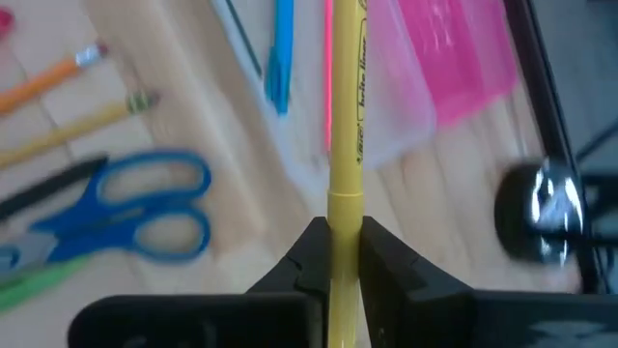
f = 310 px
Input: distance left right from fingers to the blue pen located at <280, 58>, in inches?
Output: From here, 1.3 inches to the left.
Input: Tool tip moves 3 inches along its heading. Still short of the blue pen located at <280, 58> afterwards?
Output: Yes.
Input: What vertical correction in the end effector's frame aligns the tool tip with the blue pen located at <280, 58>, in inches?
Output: Shift 2.2 inches up.
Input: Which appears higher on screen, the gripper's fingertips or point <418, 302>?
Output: In the picture, the gripper's fingertips appear higher than point <418, 302>.
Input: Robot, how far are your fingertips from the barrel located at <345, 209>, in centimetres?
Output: About 2.1 centimetres.
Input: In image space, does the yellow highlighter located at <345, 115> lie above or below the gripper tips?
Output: In the picture, the yellow highlighter located at <345, 115> is above the gripper tips.
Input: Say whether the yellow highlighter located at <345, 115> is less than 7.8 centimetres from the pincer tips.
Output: Yes.
